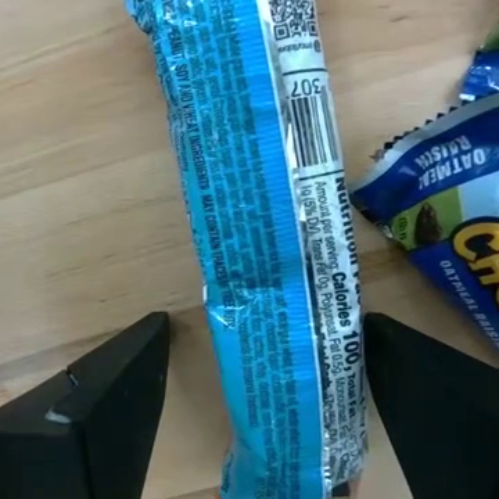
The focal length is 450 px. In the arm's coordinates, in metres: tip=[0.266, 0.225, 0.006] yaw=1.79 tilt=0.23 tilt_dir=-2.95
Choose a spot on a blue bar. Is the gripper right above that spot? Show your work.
Blue bar: at (262, 237)
Spot straight below the gripper: (267, 331)
Error right in the picture ≈ -0.003 m
Error up in the picture ≈ 0.024 m
Picture right, in the arm's axes = (cos(yaw), sin(yaw)) = (cos(1.79), sin(1.79)) = (-0.217, 0.976)
Picture up, in the arm's axes = (-sin(yaw), cos(yaw)) = (-0.976, -0.217)
Move = error right * picture right + error up * picture up = -0.003 * (-0.217, 0.976) + 0.024 * (-0.976, -0.217) = (-0.023, -0.008) m
Goal = tip + move = (0.266, 0.225) + (-0.023, -0.008) = (0.243, 0.217) m
Length of the move = sqrt((-0.023)^2 + (-0.008)^2) = 0.024 m
Lined up (within 0.02 m)? 0.024 >= 0.02, so no
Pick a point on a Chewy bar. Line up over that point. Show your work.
Chewy bar: at (485, 264)
Spot straight below the gripper: (267, 331)
Error right in the picture ≈ 0.039 m
Error up in the picture ≈ 0.019 m
Picture right, in the arm's axes = (cos(yaw), sin(yaw)) = (cos(1.79), sin(1.79)) = (-0.217, 0.976)
Picture up, in the arm's axes = (-sin(yaw), cos(yaw)) = (-0.976, -0.217)
Move = error right * picture right + error up * picture up = 0.039 * (-0.217, 0.976) + 0.019 * (-0.976, -0.217) = (-0.027, 0.034) m
Goal = tip + move = (0.266, 0.225) + (-0.027, 0.034) = (0.239, 0.259) m
Length of the move = sqrt((-0.027)^2 + 0.034^2) = 0.043 m
Lined up before moving (within 0.02 m)? 0.043 >= 0.02, so no
